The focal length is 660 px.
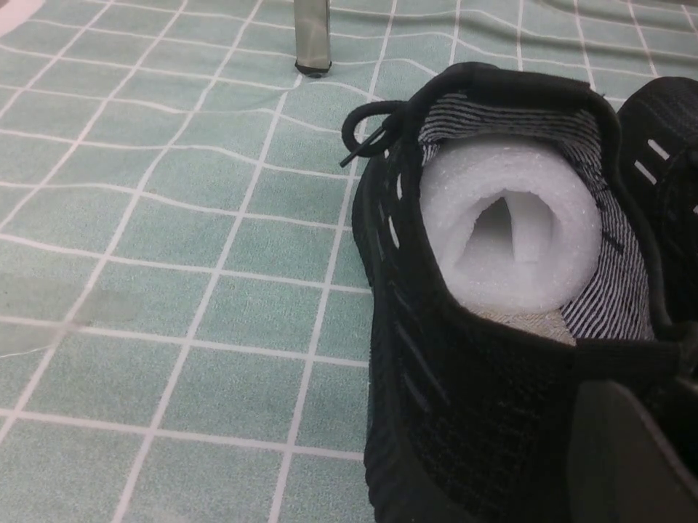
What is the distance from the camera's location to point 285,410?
0.243 m

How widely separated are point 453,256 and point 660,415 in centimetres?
14.0

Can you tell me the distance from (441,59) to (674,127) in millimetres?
177

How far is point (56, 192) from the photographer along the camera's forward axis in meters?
0.323

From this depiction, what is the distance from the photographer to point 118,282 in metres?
0.284

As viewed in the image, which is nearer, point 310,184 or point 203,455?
point 203,455

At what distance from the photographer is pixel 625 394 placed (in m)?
0.104

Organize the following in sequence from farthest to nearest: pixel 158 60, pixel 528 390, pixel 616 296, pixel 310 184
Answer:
pixel 158 60, pixel 310 184, pixel 616 296, pixel 528 390

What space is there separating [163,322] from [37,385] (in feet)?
0.161

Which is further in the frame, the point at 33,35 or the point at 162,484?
the point at 33,35

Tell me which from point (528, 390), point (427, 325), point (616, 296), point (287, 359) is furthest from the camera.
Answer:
point (287, 359)

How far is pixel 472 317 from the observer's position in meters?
0.158

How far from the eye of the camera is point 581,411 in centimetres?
11.2

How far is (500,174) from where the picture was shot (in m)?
0.217

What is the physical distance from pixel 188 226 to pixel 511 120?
0.542 feet

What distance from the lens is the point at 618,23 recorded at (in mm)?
490

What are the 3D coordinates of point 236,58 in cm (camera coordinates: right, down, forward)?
(-7.0, -12.8, 42.2)

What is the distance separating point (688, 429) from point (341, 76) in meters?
0.348

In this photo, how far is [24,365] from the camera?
25.3 cm

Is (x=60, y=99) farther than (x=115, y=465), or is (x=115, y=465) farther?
(x=60, y=99)

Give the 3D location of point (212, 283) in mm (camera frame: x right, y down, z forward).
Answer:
(-58, 10, 286)

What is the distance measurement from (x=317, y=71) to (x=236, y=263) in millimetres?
168

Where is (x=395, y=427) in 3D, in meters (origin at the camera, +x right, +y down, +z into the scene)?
(0.014, 0.051, 0.200)
